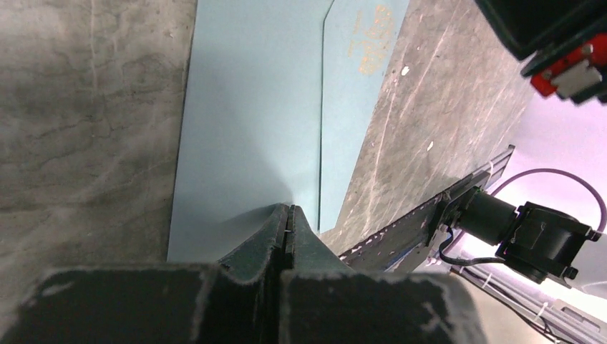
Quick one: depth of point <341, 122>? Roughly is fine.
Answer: 16 cm
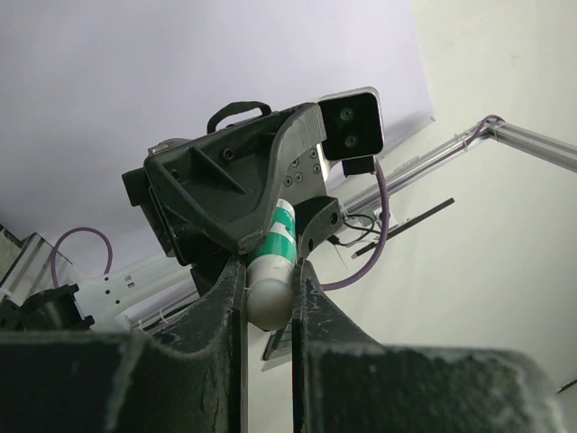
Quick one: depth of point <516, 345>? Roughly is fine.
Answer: 169 cm
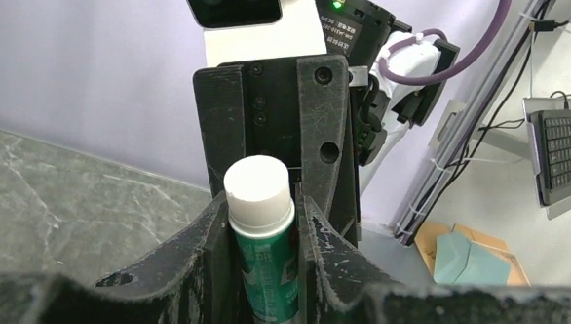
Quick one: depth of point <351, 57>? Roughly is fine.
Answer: 25 cm
